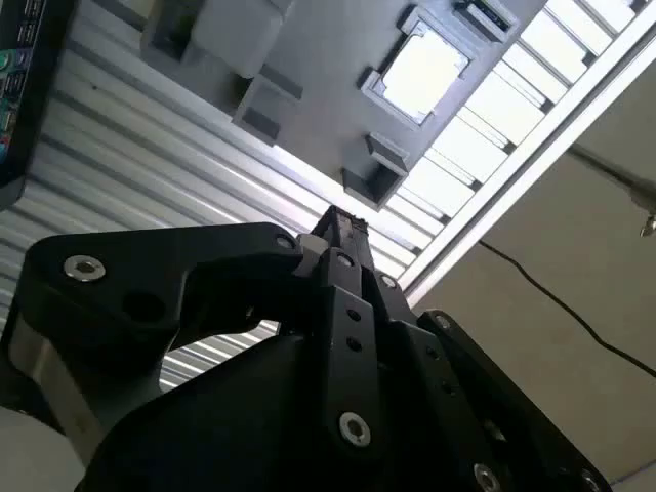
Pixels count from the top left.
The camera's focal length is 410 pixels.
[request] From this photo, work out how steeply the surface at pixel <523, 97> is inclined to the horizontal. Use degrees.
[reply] 0
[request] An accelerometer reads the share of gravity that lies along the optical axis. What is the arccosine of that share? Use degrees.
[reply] 32
